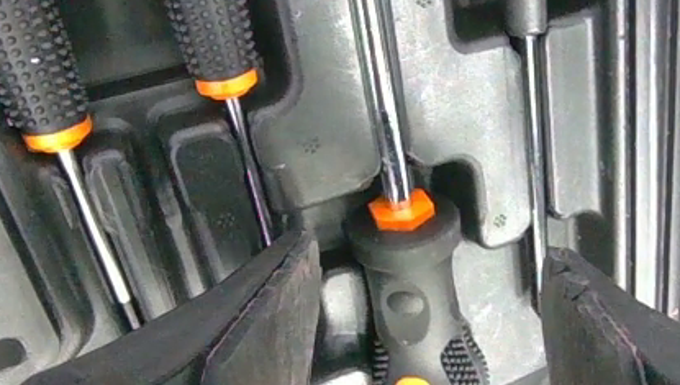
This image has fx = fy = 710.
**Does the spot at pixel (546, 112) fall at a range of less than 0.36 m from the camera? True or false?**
True.

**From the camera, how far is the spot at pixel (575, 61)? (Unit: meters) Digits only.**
0.154

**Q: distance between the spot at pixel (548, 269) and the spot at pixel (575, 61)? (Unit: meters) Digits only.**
0.053

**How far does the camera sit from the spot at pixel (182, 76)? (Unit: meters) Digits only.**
0.138

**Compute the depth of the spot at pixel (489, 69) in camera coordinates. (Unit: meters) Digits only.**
0.149

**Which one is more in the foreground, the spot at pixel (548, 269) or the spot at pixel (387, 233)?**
spot at pixel (548, 269)

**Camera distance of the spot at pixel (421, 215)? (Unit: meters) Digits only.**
0.155

